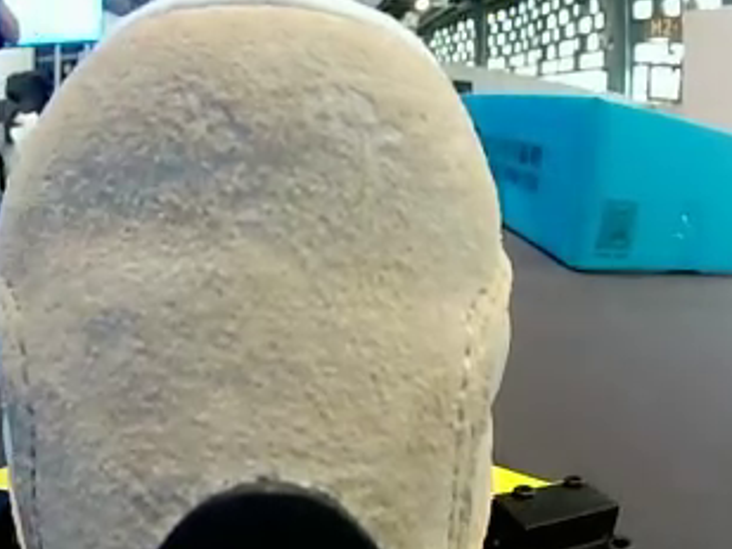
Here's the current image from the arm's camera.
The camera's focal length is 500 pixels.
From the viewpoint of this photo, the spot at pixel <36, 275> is 5 cm away.
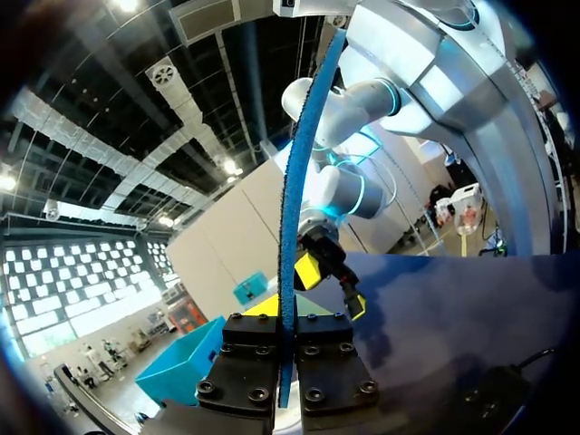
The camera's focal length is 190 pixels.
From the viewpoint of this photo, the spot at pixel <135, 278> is 527 cm away.
